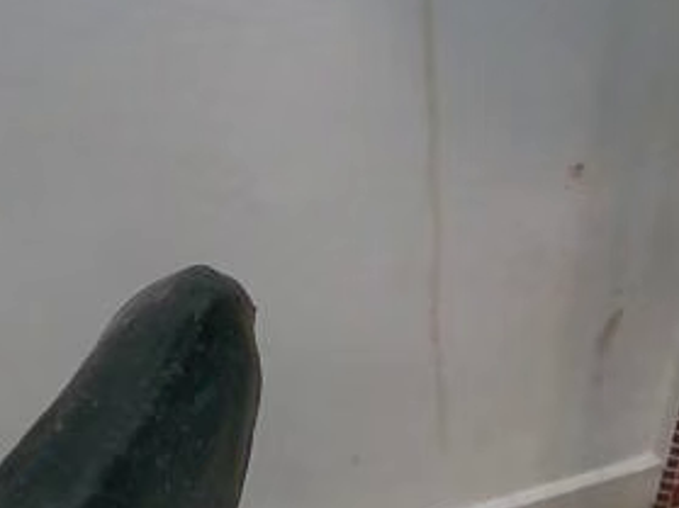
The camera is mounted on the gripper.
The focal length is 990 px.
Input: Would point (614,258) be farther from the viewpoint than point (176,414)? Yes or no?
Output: yes
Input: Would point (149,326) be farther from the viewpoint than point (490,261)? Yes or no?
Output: no
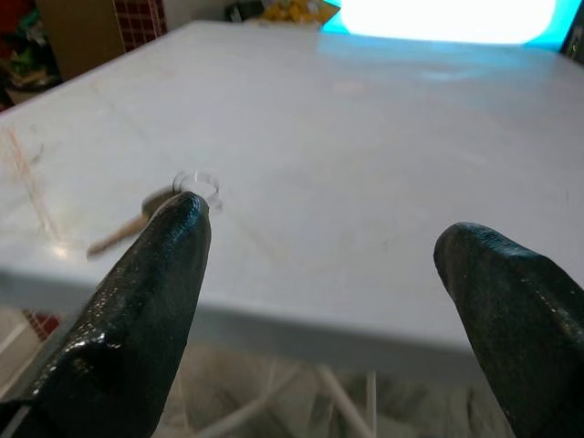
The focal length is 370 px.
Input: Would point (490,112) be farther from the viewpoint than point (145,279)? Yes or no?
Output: yes
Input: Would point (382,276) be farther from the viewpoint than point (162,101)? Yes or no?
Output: no
